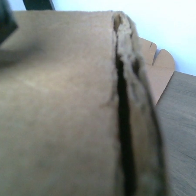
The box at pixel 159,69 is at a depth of 43.8 centimetres.
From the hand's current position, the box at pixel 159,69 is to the right.
